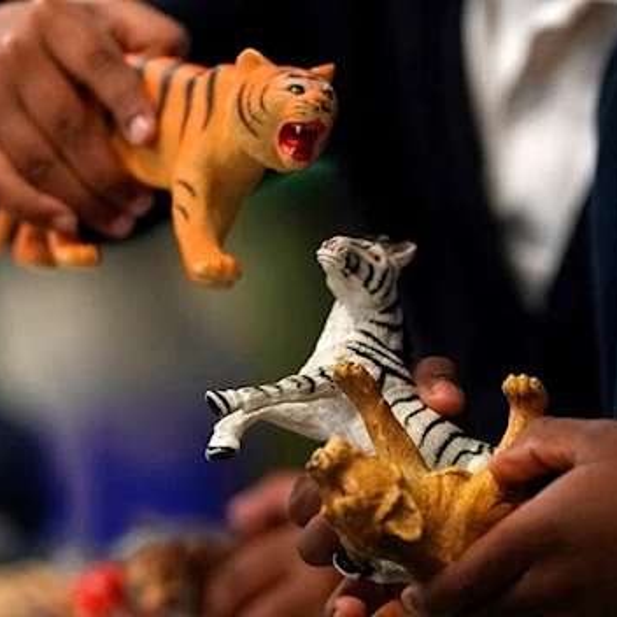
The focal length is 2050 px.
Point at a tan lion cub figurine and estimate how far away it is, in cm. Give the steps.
Location: (409, 488)
Edge pixels: (323, 505), (544, 412)
Span in pixels = √((544 − 323)² + (505 − 412)²) = 240 px
Real span ≈ 7.4 cm
Distance from the camera = focal length × real span ÷ span in pixels = 2050 × 7.4 ÷ 240 = 63.2 cm
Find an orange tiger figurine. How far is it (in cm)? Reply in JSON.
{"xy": [198, 158], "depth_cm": 73.5}
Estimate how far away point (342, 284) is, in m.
0.69
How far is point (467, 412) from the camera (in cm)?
69.1
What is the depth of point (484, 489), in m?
0.65
